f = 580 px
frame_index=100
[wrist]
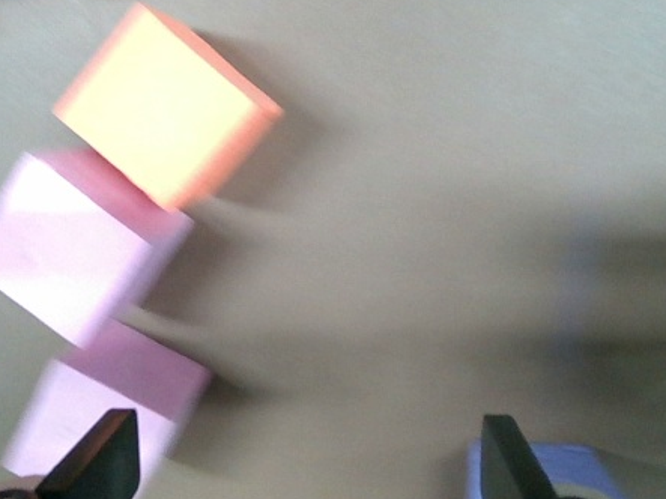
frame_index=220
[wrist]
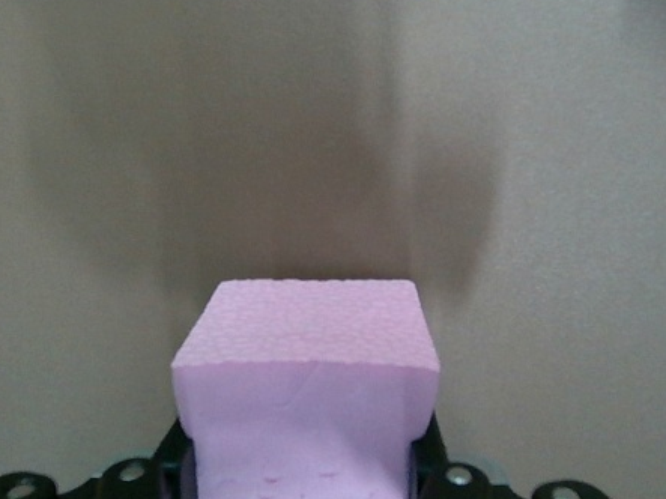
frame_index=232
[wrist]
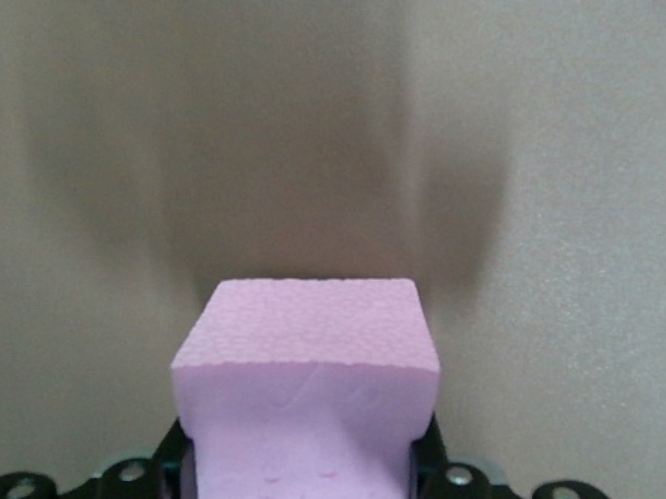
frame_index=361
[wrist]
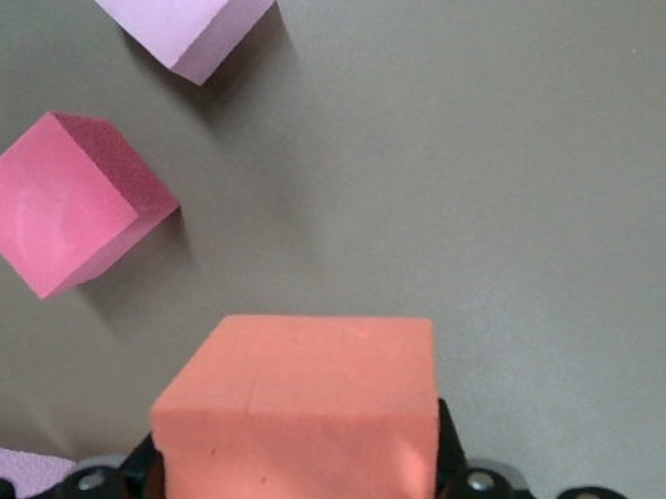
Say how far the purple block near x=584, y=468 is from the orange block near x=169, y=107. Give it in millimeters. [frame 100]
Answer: 257 mm
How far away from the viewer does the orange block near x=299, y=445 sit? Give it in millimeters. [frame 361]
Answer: 121 mm
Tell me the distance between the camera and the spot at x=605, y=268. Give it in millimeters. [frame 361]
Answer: 311 mm
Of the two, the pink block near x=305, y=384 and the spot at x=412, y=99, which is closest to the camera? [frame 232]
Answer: the pink block near x=305, y=384
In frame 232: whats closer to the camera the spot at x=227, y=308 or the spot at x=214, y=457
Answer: the spot at x=214, y=457
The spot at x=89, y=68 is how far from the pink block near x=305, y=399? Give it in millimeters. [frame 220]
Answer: 124 mm
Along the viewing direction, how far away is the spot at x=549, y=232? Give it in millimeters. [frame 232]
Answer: 168 mm
